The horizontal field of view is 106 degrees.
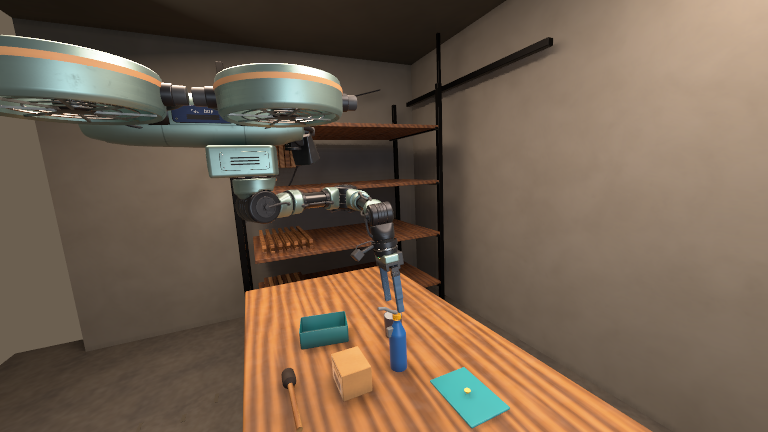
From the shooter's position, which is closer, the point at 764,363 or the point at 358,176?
the point at 764,363

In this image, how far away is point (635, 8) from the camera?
157.1 centimetres

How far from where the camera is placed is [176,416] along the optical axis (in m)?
1.88

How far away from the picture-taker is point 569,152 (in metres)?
1.97

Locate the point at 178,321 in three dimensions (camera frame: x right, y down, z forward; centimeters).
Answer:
(-204.6, 105.0, 292.2)

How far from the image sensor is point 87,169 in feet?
8.21

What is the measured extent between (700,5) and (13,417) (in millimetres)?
4561

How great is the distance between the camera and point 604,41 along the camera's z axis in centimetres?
171.8

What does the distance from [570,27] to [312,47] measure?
2.28m

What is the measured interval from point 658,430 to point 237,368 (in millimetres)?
2769

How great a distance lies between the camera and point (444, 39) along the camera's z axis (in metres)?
2.94

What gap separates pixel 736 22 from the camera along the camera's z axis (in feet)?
4.14

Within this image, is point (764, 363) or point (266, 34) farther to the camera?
point (266, 34)

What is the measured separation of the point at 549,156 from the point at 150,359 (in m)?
3.59

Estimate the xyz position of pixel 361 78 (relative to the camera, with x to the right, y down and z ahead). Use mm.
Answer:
(-260, -1590, 3394)

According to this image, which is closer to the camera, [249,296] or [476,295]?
[249,296]

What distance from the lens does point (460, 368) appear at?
3.418 feet

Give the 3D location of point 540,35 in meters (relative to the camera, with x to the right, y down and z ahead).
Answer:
(1.104, -1.273, 2.070)

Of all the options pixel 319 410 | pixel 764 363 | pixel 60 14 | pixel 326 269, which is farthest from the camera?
pixel 326 269

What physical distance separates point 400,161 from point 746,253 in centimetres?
293.3

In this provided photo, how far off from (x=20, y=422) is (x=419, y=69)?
14.486ft

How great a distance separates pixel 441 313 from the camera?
145.6 centimetres

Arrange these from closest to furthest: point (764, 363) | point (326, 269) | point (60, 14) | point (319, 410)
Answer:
point (319, 410) → point (764, 363) → point (60, 14) → point (326, 269)
